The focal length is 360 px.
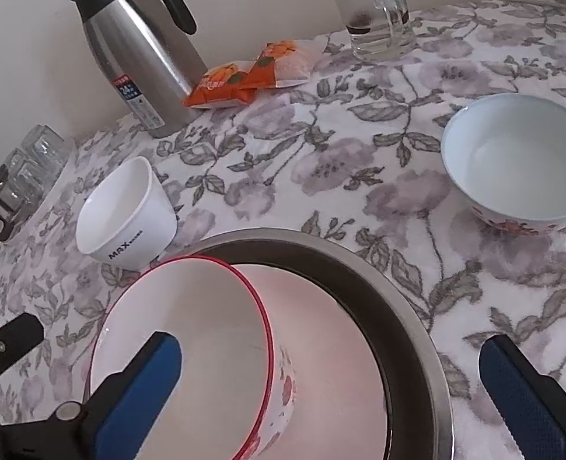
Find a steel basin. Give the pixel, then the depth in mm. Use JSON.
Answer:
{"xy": [427, 379], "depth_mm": 138}

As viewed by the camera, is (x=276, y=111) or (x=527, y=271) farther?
(x=276, y=111)

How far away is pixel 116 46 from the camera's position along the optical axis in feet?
1.285

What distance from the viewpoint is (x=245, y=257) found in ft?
0.720

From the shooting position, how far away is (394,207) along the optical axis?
0.267m

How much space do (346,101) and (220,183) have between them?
15.9 centimetres

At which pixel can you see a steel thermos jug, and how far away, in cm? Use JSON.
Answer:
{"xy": [133, 39], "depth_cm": 39.0}

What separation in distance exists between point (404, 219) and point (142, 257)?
25.2cm

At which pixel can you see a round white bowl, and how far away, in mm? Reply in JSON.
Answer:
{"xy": [526, 162], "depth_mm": 212}

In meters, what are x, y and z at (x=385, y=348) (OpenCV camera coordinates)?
(0.046, 0.055, 0.155)

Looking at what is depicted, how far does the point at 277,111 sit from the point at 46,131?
527 millimetres

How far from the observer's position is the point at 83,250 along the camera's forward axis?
1.041 ft

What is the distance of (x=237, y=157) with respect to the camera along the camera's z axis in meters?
0.387

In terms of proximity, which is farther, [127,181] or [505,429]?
[127,181]

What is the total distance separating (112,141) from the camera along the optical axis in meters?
0.594

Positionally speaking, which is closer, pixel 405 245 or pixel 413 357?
pixel 413 357

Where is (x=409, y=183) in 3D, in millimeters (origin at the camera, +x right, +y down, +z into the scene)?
(101, -37, 272)

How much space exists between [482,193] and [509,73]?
17.7 cm

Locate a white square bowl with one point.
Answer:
(123, 208)

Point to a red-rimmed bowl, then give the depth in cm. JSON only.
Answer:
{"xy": [203, 326], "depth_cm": 19.4}

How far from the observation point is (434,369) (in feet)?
0.457

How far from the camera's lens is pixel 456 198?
0.808ft
